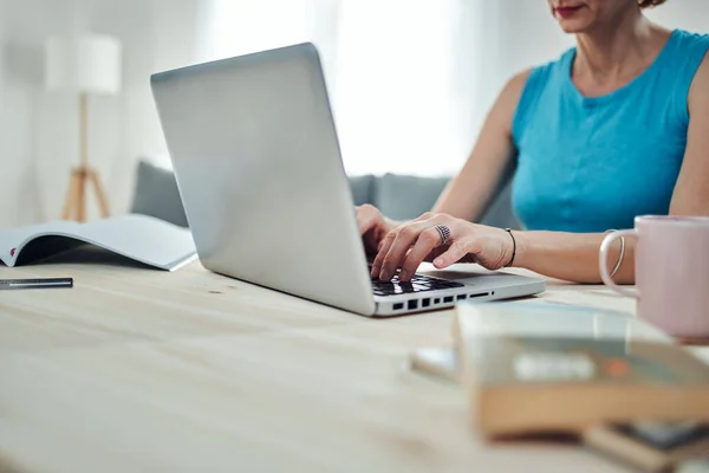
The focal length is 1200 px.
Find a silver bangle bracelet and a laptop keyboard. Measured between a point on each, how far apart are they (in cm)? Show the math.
Silver bangle bracelet: at (620, 256), depth ≈ 146.7 cm
Laptop keyboard: at (411, 285), depth ≈ 139.9 cm
Gap in the image plane ≈ 26.0 cm
Depth gap = 146.7 - 139.9 = 6.8 cm
Distance = √(gap in the image plane² + depth gap²) = √(26.0² + 6.8²) = 26.9 cm
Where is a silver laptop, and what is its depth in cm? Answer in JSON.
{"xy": [286, 186], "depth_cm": 135.6}
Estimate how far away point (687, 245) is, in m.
1.22
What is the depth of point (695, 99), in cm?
182.1
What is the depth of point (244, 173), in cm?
141.7
